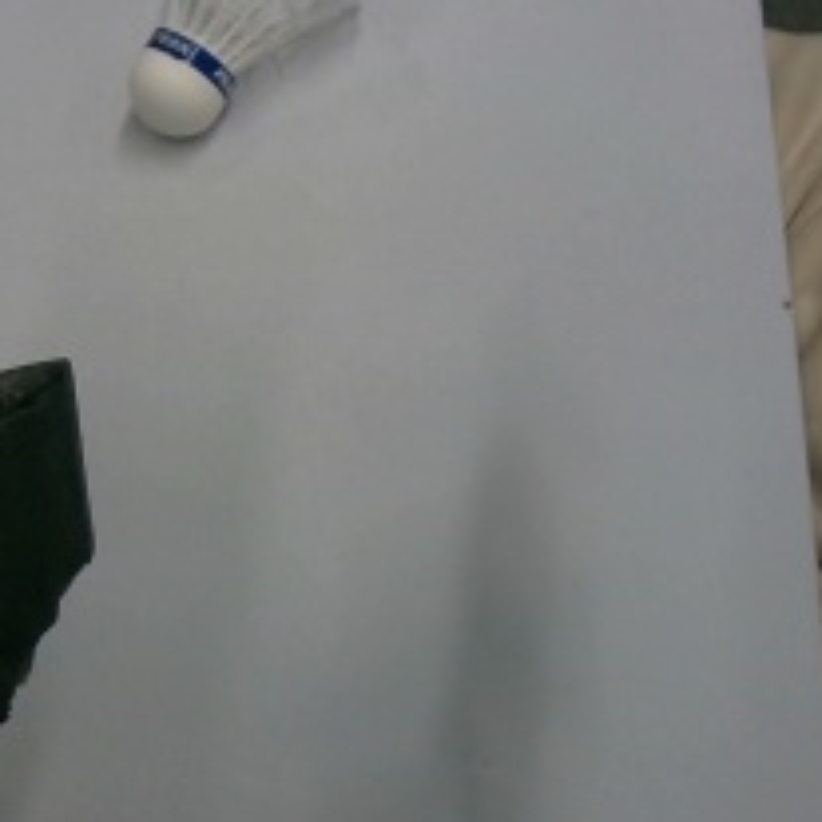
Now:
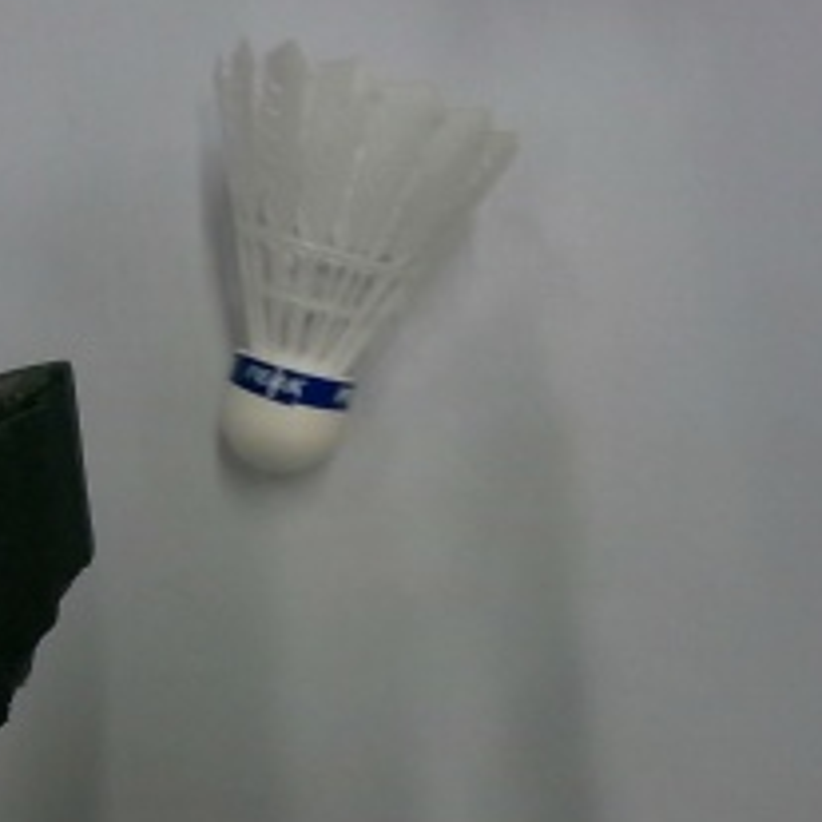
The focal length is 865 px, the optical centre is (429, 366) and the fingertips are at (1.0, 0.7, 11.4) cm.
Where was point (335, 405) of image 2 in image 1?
[216, 81]
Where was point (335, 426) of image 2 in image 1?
[214, 104]
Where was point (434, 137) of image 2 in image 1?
out of view
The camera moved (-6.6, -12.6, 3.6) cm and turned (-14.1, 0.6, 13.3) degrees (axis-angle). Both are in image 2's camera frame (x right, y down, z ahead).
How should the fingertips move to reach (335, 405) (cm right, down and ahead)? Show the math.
Match in image 1: (216, 81)
Lens distortion: small
Without the rotation = (216, 81) rotated by (14.1, -0.6, -13.3) degrees = (88, -112)
Parallax in y = -112 - 405 = -517 px
Pixels from centre = -112 - 366 = -478 px
Depth = (focal length * move down - pixels from centre * move ahead) / parallax = (865 * (-12.6) - (-478) * 3.6) / (-517) = (-10899 - (-1720.8)) / (-517) = -9178.2 / (-517) = 17.8 cm
Right of the camera = (x - centre x) * depth / focal length = (335 - 429) * 17.8 / 865 = -1.9 cm
Down from the camera = (y - centre y) * depth / focal length = (405 - 366) * 17.8 / 865 = 0.8 cm
Offset = (right, down, depth) - fingertips = (-1.9, 0.8, 17.8) - (1.0, 0.7, 11.4) = (-2.9, 0.1, 6.4) cm
Would the fingertips close on that exact spot? no
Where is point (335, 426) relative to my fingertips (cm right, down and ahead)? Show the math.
Match in image 1: (214, 104)
Lens distortion: small
Without the rotation = (214, 104) rotated by (14.1, -0.6, -13.3) degrees = (94, -84)
Parallax in y = -84 - 426 = -510 px
Pixels from centre = -84 - 366 = -450 px
Depth = (focal length * move down - pixels from centre * move ahead) / parallax = (865 * (-12.6) - (-450) * 3.6) / (-510) = (-10899 - (-1620)) / (-510) = -9279 / (-510) = 18.2 cm
Right of the camera = (x - centre x) * depth / focal length = (335 - 429) * 18.2 / 865 = -2.0 cm
Down from the camera = (y - centre y) * depth / focal length = (426 - 366) * 18.2 / 865 = 1.3 cm
Offset = (right, down, depth) - fingertips = (-2.0, 1.3, 18.2) - (1.0, 0.7, 11.4) = (-3.0, 0.6, 6.8) cm
Would the fingertips close on that exact spot? no
